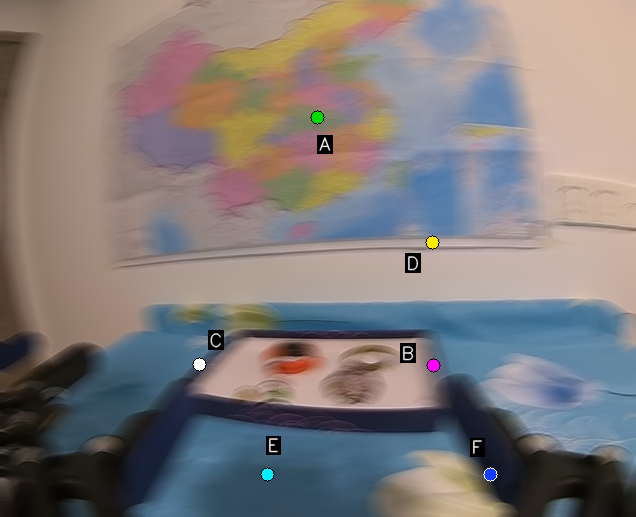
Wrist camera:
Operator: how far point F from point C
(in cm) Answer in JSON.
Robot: {"value_cm": 44.4}
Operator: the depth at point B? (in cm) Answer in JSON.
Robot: {"value_cm": 33.8}
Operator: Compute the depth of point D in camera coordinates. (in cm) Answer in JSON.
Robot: {"value_cm": 48.0}
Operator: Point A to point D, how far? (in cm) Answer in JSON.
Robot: {"value_cm": 28.8}
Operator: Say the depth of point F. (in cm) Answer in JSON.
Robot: {"value_cm": 5.9}
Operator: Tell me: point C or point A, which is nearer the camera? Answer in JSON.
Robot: {"value": "point C"}
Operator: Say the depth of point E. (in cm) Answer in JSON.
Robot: {"value_cm": 21.2}
